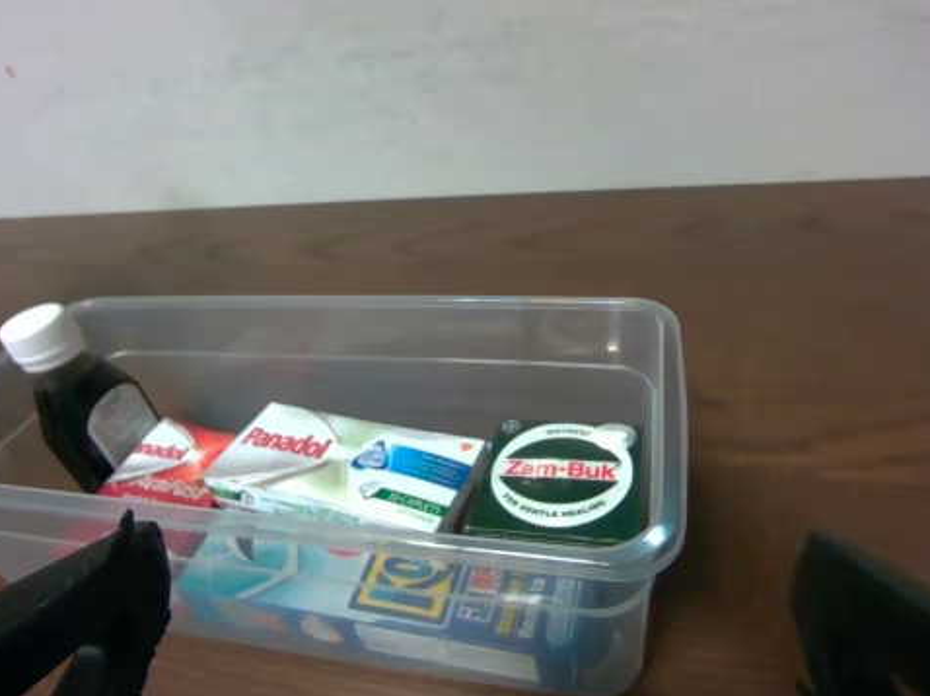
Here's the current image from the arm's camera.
How far off is the dark bottle from the hand's fingertips?
A: 108 cm
B: 56 cm
C: 29 cm
D: 15 cm
C: 29 cm
From this vantage point, how far off is the dark green Zam-Buk box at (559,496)?
A: 24 cm
B: 37 cm
A: 24 cm
Before grasping the dark green Zam-Buk box, does the gripper need to go left?
A: No
B: Yes
A: No
